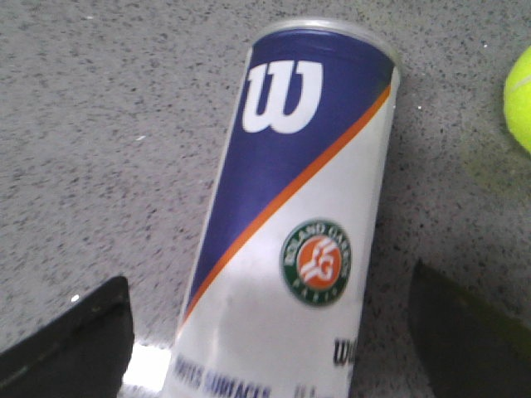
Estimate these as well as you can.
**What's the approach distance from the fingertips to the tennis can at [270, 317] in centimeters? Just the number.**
1.9

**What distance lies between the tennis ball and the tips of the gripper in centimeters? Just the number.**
15.3

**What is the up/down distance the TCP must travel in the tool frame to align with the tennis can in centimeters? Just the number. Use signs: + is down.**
2.0

